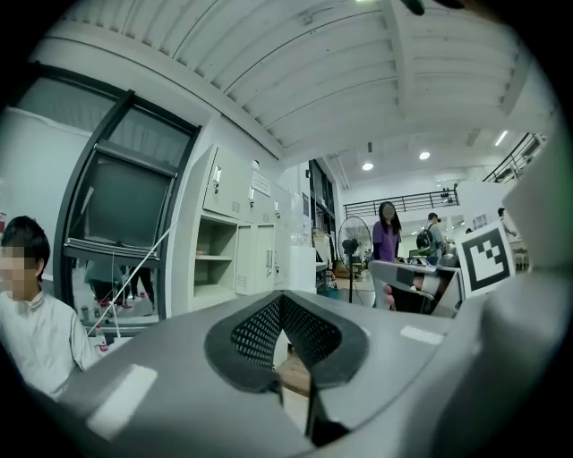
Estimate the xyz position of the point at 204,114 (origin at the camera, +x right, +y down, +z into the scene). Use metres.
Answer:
(-0.861, -1.244, 1.073)

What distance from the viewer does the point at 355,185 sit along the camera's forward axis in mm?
5991

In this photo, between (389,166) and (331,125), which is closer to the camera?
(331,125)

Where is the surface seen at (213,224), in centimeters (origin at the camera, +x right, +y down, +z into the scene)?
(-57.0, -2.8, 102.0)

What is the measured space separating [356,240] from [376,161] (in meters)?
5.203

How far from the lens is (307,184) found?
9.916ft

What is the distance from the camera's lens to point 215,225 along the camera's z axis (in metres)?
1.043

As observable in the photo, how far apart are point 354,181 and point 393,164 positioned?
196.7 centimetres

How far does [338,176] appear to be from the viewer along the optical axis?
5890 mm

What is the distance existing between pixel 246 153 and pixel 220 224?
3.557 feet

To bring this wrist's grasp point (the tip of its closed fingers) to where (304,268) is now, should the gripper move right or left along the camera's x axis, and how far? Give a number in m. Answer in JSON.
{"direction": "right", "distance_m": 0.216}

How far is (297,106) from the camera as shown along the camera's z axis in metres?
1.319

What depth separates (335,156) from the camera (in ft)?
16.039

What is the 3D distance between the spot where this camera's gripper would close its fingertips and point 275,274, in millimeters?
1008

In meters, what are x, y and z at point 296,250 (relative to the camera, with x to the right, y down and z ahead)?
(0.126, 0.216, 1.324)

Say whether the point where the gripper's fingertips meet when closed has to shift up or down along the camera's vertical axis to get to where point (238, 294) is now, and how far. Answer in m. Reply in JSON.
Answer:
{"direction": "down", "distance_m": 0.352}

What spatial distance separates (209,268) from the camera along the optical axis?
3.259ft

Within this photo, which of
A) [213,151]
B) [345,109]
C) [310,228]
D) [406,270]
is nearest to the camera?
[406,270]

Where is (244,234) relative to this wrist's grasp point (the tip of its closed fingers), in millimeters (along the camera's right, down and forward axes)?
(-248, -14, 698)

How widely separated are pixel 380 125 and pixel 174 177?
2.401 m

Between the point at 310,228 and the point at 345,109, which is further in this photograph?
the point at 310,228

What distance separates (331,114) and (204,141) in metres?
1.570

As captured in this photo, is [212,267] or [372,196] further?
[372,196]

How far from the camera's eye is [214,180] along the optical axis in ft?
2.255

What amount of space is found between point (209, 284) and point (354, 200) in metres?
6.678

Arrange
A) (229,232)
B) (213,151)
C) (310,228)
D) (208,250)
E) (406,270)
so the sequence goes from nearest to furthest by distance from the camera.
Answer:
1. (406,270)
2. (213,151)
3. (229,232)
4. (208,250)
5. (310,228)

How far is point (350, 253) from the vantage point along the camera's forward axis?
5.658 ft
